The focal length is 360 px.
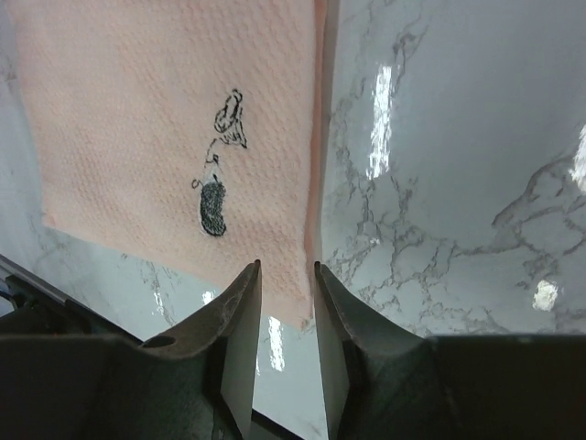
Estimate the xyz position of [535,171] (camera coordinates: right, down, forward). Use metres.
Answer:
(0.082, -0.017, 0.120)

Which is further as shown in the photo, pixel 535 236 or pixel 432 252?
pixel 432 252

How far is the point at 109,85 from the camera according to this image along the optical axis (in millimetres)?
218

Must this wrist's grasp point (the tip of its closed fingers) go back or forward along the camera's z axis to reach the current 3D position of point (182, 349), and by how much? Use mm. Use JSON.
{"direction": "back", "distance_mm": 83}

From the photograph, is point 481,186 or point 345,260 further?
point 345,260

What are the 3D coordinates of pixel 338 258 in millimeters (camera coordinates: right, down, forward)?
(23, 19, 178)

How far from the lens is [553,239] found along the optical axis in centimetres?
12.4

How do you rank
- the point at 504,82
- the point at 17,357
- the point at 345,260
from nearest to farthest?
the point at 17,357 → the point at 504,82 → the point at 345,260

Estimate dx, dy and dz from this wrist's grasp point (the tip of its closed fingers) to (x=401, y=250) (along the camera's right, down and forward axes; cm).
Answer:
(5.0, -0.8, 0.8)

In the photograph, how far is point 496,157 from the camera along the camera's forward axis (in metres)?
0.124

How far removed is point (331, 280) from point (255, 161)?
8.7cm

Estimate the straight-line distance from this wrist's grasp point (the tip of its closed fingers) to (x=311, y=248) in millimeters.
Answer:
39

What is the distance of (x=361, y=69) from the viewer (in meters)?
0.139

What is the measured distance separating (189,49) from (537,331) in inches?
7.92

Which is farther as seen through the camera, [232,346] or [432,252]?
[432,252]

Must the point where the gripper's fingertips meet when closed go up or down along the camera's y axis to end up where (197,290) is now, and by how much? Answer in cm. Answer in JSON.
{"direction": "down", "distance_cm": 2.9}

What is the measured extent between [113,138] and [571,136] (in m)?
0.248

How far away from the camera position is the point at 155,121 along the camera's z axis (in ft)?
0.701

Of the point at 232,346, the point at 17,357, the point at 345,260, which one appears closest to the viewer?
the point at 17,357

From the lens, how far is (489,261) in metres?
0.138

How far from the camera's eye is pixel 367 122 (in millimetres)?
145

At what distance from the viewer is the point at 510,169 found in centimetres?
12.3

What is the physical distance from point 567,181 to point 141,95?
213 millimetres

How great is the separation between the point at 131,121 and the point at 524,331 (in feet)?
0.779

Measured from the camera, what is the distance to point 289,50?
0.497ft

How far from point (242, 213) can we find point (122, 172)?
4.02 inches

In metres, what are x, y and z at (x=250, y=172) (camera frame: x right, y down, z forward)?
(-0.021, -0.025, 0.188)
